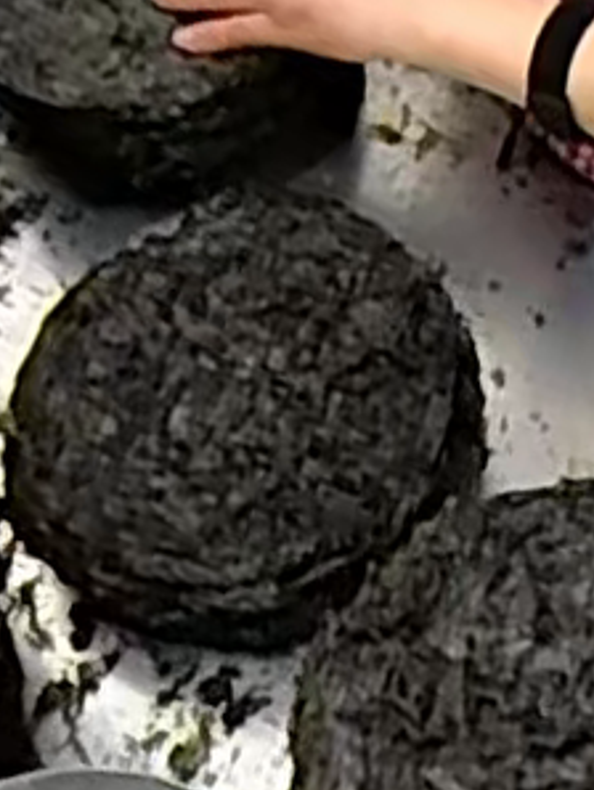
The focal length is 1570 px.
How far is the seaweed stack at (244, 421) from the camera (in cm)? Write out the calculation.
Edges: (5, 430), (486, 430)
Physical size ≈ 22.1 cm
Size in the image = 486 - 5 = 481 px
Depth = focal length × physical size / size in the image = 1570 × 22.1 / 481 = 72.1 cm
